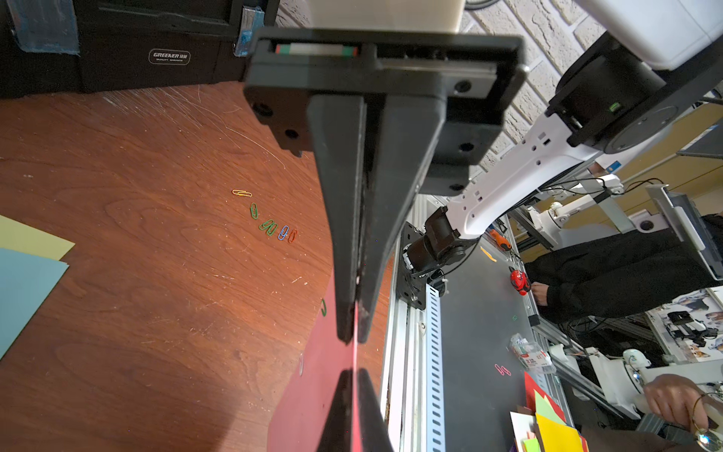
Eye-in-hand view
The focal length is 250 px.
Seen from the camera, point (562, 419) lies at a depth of 56.6 centimetres.
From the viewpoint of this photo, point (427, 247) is 48.2 centimetres away.
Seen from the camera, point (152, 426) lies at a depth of 22.4 centimetres.
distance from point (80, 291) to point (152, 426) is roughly 13.6 centimetres
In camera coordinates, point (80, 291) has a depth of 23.8 centimetres.
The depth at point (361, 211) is 10.0 centimetres.
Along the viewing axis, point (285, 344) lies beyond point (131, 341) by 7.8 centimetres.
